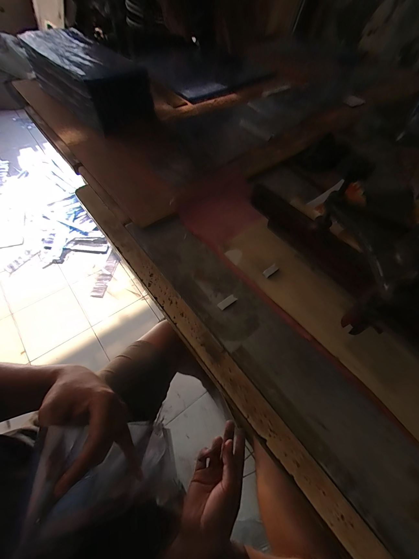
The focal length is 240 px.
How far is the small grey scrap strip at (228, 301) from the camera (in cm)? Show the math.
Endpoints: (219, 308), (235, 296)
Physical size ≈ 3.1 cm
Apparent size = √((235 - 219)² + (308 - 296)²) = 20 px
Distance = focal length × physical size / apparent size = 240 × 3.1 / 20 = 37.2 cm
